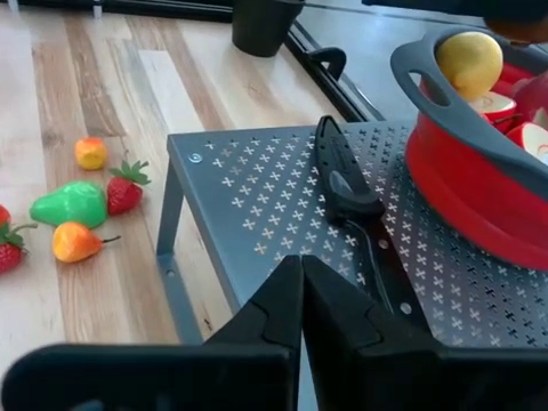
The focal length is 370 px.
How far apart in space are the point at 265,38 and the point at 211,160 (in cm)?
44.1

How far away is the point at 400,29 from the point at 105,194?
3991 millimetres

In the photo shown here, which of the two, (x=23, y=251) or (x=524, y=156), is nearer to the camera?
(x=524, y=156)

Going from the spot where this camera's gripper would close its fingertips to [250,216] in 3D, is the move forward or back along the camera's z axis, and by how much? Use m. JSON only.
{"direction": "forward", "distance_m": 0.097}

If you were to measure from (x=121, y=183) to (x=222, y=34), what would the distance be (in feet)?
1.354

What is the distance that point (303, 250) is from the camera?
201 mm

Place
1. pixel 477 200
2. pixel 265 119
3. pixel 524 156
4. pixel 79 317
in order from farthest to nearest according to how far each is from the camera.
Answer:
pixel 265 119
pixel 79 317
pixel 477 200
pixel 524 156

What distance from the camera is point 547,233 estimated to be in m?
0.196

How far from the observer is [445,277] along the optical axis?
210 mm

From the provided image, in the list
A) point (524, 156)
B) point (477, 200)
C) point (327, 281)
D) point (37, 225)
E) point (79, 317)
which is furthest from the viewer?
point (37, 225)

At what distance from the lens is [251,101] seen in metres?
0.528

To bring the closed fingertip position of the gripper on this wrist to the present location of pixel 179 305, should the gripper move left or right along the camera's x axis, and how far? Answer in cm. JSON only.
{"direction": "left", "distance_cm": 8.6}

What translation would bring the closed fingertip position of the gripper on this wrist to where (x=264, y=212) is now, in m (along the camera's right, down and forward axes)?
(-0.014, -0.015, 0.101)

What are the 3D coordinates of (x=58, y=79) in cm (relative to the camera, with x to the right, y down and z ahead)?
(-25.9, -15.2, 43.8)

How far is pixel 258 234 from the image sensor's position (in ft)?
0.653

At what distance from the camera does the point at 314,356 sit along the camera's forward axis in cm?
8.5

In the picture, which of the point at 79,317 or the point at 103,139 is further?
the point at 103,139

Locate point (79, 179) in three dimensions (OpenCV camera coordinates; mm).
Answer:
(-188, -25, 353)

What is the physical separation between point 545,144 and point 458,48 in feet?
0.267

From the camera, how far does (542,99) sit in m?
0.228

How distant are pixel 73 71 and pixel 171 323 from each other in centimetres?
35.2

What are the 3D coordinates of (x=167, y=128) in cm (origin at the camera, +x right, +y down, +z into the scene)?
(-12.7, -9.1, 43.8)

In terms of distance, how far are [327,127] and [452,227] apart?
0.106m

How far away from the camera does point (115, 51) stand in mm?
510

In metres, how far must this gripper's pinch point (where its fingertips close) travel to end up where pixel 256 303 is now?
0.038

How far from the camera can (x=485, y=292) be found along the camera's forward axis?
0.699ft
